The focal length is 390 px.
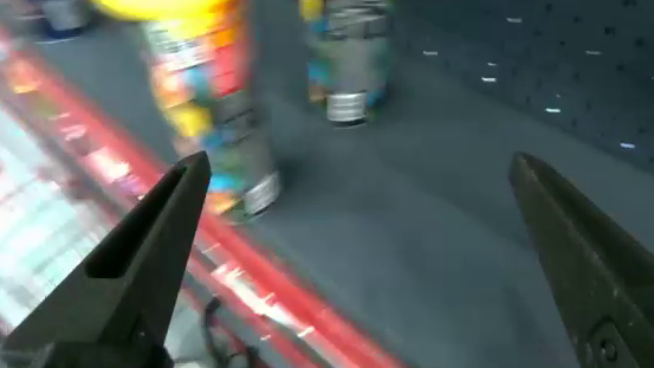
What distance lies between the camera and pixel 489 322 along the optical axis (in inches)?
11.39

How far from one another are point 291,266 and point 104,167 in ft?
0.75

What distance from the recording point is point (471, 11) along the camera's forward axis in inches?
15.22

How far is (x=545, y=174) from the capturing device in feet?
0.36

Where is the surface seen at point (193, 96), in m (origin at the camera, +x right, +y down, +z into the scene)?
(-0.076, -0.050, 0.222)

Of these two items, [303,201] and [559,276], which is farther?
[303,201]

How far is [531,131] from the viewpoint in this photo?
1.306ft

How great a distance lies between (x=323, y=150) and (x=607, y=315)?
31.1 cm

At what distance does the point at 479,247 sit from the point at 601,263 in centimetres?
25.4

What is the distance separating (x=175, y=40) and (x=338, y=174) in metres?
0.20

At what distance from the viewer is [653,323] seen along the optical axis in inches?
2.71

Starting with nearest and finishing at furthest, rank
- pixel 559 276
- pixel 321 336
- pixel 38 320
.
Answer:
pixel 38 320, pixel 559 276, pixel 321 336

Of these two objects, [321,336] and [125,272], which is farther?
[321,336]

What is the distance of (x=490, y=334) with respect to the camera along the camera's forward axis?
28.4 centimetres

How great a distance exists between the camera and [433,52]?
17.37 inches

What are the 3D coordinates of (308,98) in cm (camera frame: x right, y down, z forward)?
(-1.9, -9.1, 42.2)

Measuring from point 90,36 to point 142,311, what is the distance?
20.61 inches

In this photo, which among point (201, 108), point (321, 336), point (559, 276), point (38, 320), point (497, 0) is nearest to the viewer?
point (38, 320)

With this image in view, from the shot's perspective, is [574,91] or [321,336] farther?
[574,91]

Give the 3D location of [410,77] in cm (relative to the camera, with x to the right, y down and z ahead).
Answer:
(9.6, -12.0, 44.1)

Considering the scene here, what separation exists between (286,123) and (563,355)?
304 mm

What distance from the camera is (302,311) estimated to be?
11.73 inches

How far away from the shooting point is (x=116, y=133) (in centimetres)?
39.6
